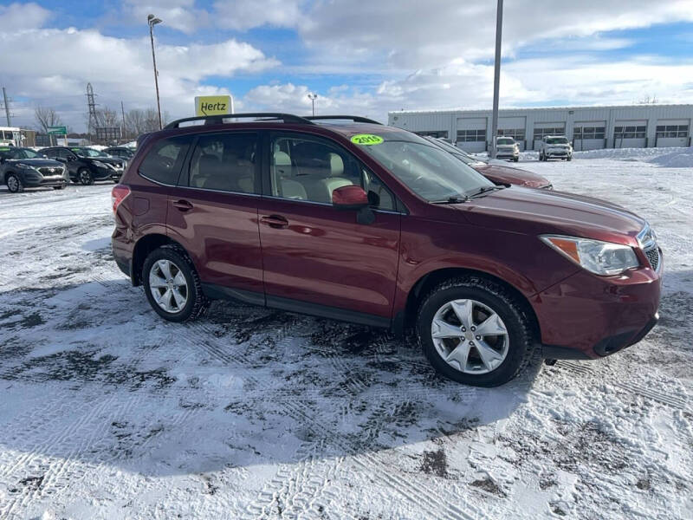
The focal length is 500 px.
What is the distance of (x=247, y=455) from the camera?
9.16 ft

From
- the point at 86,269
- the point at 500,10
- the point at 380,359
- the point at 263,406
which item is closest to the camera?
the point at 263,406

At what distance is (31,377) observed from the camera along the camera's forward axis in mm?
3744

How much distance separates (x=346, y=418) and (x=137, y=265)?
294 cm

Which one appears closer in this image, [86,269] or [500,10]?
[86,269]

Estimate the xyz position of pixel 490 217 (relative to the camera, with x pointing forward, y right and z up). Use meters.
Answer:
(3.29, 0.95, 0.28)

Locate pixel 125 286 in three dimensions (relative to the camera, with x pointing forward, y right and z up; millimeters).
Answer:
(5996, -2654, -317)

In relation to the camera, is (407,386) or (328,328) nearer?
(407,386)

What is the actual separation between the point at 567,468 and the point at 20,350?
426cm

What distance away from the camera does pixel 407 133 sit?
470cm

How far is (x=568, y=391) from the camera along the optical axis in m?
3.39

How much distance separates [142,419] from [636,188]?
15.3 metres

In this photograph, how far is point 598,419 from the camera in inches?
121

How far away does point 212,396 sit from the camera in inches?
134

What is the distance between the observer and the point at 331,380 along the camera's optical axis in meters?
3.61

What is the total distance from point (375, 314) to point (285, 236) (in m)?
0.94

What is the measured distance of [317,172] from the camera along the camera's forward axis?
12.9 feet

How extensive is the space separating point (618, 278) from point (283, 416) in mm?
2234

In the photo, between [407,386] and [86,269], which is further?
[86,269]

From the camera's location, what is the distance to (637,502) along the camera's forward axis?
239 centimetres

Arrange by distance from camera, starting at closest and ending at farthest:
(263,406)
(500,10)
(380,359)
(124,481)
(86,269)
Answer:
(124,481)
(263,406)
(380,359)
(86,269)
(500,10)

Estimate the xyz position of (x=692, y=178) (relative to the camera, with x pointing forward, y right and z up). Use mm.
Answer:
(17484, 12099, 2862)

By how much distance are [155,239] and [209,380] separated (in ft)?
6.03
